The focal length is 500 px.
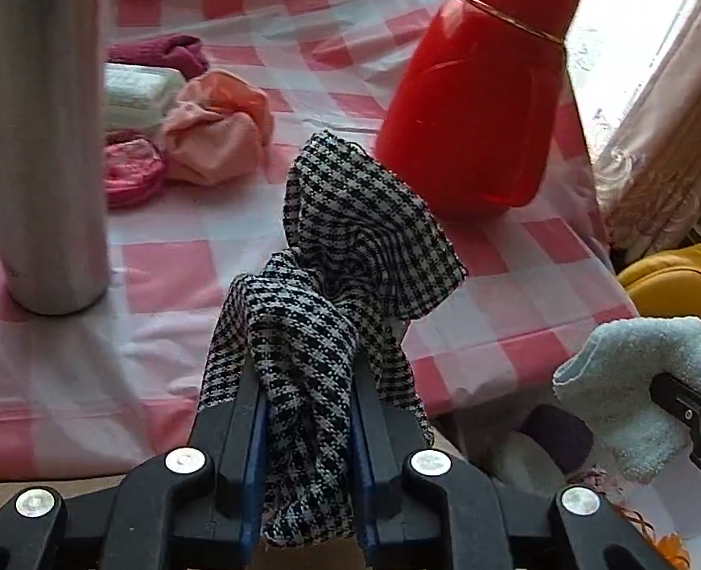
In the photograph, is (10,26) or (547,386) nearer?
(10,26)

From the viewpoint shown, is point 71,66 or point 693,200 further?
point 693,200

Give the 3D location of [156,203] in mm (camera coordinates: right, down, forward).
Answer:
(-131, -54, 314)

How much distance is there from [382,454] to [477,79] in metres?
0.30

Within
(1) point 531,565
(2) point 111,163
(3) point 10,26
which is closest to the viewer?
(1) point 531,565

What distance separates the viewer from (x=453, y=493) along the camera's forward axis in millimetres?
74

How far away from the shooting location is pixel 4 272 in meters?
0.21

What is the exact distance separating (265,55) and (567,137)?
351 millimetres

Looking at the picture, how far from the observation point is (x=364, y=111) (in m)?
0.50

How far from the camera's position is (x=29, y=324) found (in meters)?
0.22

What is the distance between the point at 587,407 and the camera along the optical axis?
28.4 cm

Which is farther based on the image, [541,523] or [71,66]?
[71,66]

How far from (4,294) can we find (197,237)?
12.8 cm

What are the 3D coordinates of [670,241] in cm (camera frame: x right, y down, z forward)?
(102.6, -11.0, 134.7)

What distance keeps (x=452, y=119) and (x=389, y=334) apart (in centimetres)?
25.7

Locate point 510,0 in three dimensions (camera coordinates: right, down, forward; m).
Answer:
(0.120, -0.198, 0.299)

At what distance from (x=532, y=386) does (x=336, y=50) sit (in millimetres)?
446

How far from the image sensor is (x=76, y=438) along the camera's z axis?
7.71 inches

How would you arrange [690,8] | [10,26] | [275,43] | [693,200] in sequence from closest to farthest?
[10,26] < [275,43] < [690,8] < [693,200]

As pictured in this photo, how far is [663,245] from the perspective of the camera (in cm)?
135.7

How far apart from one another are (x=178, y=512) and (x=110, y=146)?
0.30 m

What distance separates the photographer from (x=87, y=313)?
24.1 centimetres

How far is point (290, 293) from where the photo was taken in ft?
0.38
